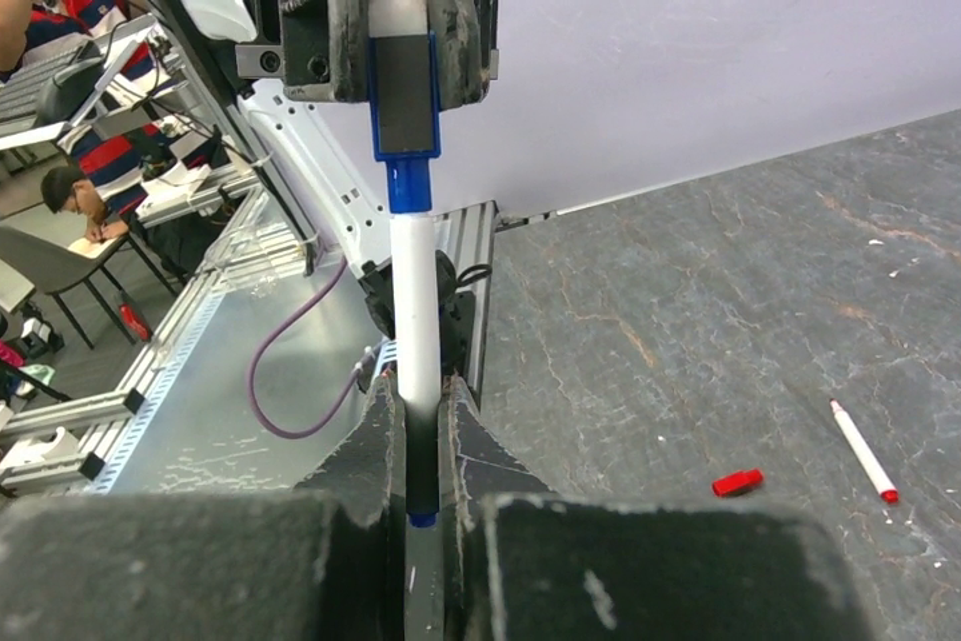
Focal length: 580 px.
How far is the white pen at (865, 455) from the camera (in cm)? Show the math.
Physical span ≈ 8.3 cm
Edge pixels: (832, 400), (894, 503)
Span in pixels = √((894 - 832)² + (503 - 400)²) = 120 px
Distance from the camera = focal length · physical span / span in pixels = 580 · 8.3 / 120 = 40.1 cm
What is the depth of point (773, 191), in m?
0.64
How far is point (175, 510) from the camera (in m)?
0.03
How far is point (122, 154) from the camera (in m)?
1.50
